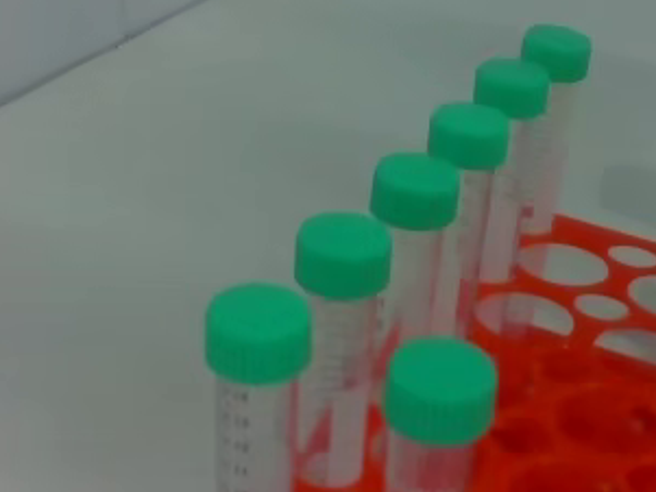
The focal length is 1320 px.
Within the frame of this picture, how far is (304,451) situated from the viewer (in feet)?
0.98

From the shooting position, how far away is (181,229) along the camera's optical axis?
511mm

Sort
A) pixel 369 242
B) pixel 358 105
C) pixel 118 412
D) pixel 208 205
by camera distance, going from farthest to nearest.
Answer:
pixel 358 105 > pixel 208 205 > pixel 118 412 > pixel 369 242

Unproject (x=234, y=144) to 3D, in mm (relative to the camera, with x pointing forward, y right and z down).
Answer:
(578, -40, -44)

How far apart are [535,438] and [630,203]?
0.24 meters

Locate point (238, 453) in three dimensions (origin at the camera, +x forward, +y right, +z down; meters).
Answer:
(0.260, -0.018, 0.041)

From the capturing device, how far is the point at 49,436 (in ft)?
1.31

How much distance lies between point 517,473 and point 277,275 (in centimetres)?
18.5

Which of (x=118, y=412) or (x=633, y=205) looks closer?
(x=118, y=412)

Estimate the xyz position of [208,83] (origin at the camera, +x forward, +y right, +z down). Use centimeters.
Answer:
(63.3, -5.7, -7.7)

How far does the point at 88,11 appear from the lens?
62.8cm

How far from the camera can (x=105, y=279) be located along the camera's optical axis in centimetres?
47.6

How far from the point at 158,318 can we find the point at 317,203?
0.348ft

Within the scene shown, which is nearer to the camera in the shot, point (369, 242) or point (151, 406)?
point (369, 242)

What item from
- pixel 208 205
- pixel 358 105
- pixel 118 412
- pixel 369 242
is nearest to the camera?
pixel 369 242

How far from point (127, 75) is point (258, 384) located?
40.8cm

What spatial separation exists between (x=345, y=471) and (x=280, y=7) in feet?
1.52

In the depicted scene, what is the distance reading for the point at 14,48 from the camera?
0.59 m

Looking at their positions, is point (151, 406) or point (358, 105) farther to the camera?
point (358, 105)

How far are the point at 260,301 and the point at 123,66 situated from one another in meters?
0.41

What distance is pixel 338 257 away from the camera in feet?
0.89

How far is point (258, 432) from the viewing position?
10.11 inches

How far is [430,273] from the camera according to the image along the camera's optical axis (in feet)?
1.04
